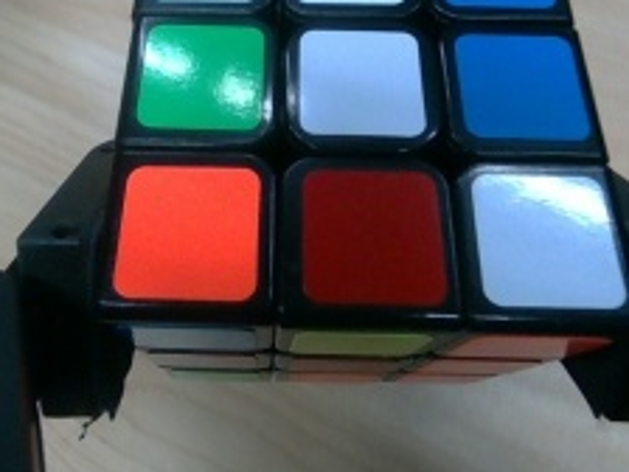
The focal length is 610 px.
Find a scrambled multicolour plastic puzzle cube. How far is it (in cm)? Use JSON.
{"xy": [366, 228], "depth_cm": 6.9}
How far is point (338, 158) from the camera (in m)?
0.074
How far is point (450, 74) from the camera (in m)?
0.078
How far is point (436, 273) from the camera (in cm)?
6.7
